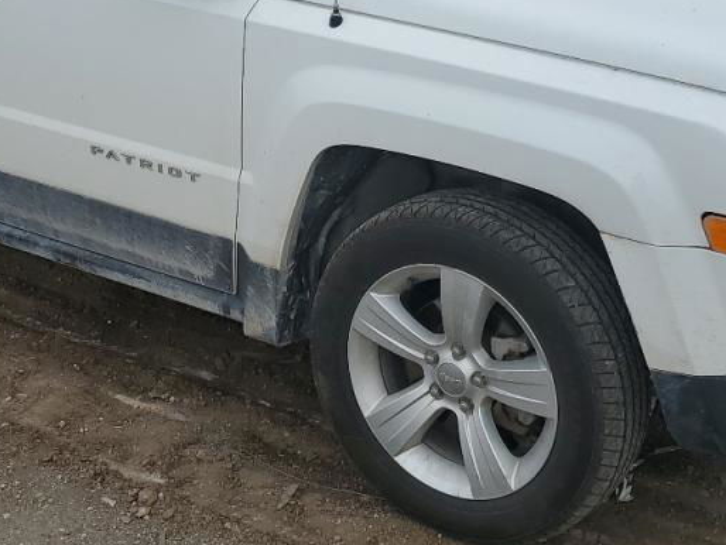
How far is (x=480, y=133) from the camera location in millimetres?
3094

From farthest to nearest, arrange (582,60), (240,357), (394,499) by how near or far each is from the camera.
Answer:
(240,357), (394,499), (582,60)

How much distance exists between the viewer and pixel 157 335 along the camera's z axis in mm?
4641

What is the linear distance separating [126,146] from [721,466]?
1.84 m

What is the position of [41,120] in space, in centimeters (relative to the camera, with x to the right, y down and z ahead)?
(-90, -42, 390)

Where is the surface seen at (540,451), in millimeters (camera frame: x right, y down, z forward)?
(405, 405, 3313)

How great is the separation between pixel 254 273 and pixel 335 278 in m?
0.29

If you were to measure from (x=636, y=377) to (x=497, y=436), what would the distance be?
0.40 metres

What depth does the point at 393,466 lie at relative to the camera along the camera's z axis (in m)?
3.56

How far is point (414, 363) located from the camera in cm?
345

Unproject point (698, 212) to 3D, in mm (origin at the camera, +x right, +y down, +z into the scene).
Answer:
(683, -125, 2901)

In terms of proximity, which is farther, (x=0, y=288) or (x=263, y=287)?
(x=0, y=288)

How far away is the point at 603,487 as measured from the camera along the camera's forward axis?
3.25 metres

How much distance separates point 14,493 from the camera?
12.3ft

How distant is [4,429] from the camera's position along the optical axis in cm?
407

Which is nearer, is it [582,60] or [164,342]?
[582,60]

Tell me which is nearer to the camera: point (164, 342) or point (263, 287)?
point (263, 287)

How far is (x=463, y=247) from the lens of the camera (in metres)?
3.18

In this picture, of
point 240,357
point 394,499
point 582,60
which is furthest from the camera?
point 240,357

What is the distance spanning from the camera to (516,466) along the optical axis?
3385 millimetres

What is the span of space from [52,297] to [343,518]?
1695 millimetres

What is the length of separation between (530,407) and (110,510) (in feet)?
3.77

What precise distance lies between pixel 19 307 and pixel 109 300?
307 millimetres
